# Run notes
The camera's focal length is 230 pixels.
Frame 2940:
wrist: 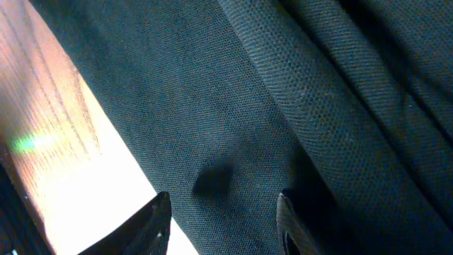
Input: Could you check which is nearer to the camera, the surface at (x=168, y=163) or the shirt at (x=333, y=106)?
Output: shirt at (x=333, y=106)
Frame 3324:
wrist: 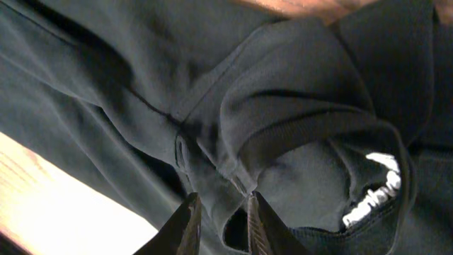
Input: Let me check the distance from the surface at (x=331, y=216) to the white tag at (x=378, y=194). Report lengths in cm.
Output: 2.8
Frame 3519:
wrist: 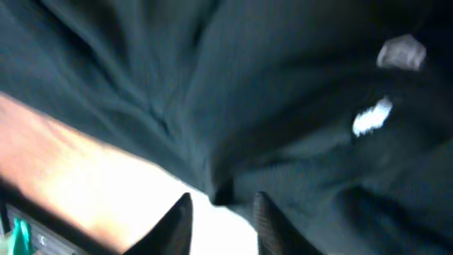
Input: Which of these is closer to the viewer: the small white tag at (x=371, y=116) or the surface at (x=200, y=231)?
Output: small white tag at (x=371, y=116)
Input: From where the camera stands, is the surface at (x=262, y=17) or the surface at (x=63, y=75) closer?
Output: surface at (x=262, y=17)
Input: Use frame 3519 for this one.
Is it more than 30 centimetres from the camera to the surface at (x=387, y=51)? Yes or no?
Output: No.
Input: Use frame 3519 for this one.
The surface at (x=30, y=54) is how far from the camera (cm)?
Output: 23.3
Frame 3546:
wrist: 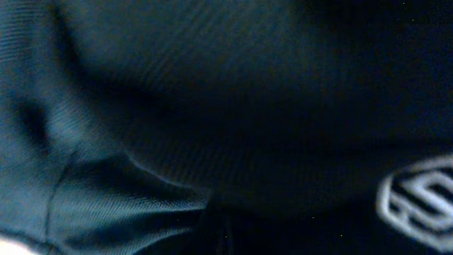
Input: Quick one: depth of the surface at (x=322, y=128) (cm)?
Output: 7.9
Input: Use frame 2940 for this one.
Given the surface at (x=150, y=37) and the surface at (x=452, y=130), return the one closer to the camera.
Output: surface at (x=452, y=130)
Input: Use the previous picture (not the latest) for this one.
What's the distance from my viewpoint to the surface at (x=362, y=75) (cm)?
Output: 13.5
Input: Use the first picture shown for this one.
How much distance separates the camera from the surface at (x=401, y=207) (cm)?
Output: 6.8
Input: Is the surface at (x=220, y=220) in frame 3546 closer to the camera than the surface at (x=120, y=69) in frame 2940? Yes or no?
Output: Yes.
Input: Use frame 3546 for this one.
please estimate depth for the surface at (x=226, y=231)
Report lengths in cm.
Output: 6.4
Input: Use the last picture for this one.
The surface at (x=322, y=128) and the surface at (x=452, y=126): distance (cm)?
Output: 3.6
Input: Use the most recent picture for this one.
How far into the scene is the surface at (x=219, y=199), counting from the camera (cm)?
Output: 8.4
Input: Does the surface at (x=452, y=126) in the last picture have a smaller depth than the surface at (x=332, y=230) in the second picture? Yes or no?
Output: Yes.
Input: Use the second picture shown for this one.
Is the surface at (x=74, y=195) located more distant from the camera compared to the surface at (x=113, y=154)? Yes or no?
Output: Yes.
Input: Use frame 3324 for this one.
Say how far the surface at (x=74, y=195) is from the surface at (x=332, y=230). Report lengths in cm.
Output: 25.6
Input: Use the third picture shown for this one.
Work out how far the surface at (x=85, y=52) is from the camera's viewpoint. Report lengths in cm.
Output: 20.9
